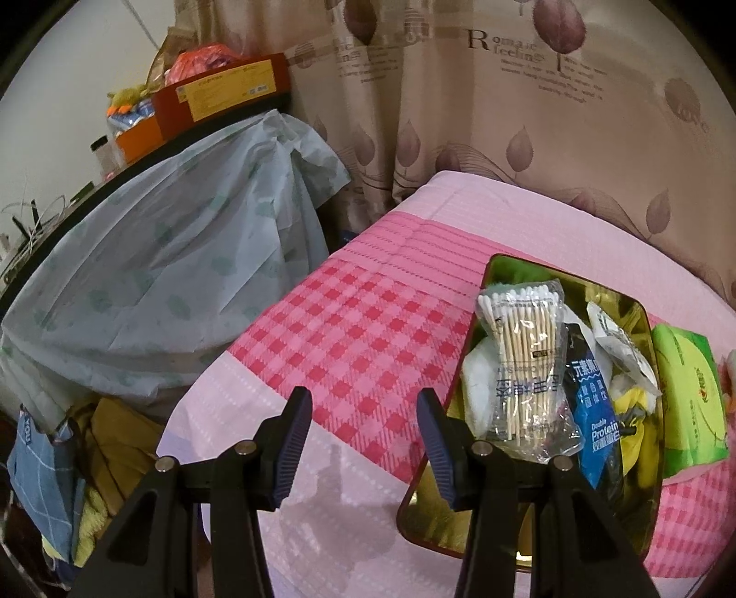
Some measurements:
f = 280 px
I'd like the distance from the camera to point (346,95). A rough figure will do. 41 centimeters.
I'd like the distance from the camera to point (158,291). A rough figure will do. 52 centimeters.
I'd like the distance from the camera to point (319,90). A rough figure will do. 53 centimeters.
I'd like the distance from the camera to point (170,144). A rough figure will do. 41 centimeters.
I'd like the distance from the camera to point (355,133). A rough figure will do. 47 centimeters.
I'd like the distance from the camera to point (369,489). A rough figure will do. 17 centimeters.
